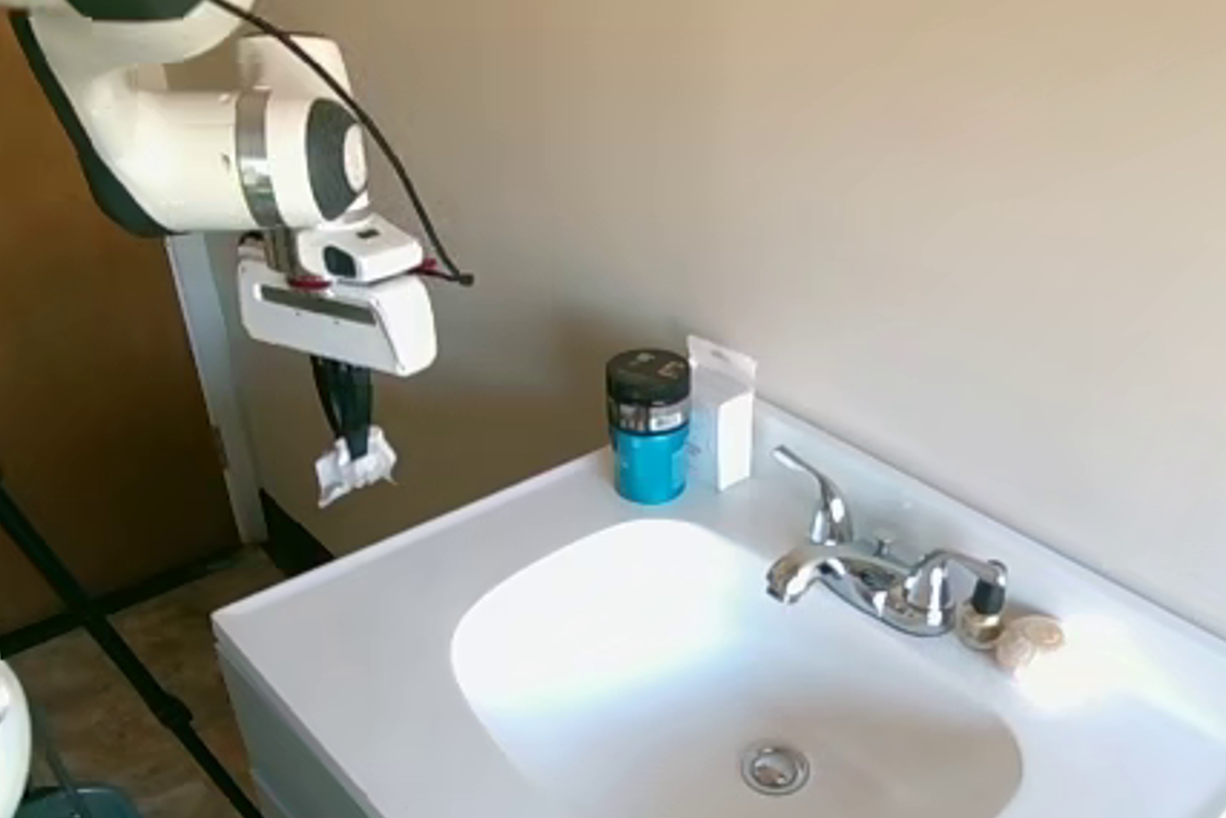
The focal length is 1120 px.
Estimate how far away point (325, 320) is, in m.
0.933
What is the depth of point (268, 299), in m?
0.963
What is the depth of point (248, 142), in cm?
76.2
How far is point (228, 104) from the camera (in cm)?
77.0
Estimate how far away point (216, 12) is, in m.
0.584
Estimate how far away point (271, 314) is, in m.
0.968
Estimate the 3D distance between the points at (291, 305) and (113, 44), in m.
0.365
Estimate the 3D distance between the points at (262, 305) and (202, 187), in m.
0.211
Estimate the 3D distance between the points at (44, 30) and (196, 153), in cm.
15.7
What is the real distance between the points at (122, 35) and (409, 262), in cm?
32.3
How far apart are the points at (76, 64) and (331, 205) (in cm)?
19.3
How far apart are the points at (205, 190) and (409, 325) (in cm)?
18.0
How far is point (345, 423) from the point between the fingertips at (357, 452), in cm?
3.6
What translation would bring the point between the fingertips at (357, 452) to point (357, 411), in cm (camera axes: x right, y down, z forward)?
1.1, -3.3, -3.1
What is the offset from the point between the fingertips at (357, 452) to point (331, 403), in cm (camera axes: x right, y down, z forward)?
-1.3, -4.1, -2.8
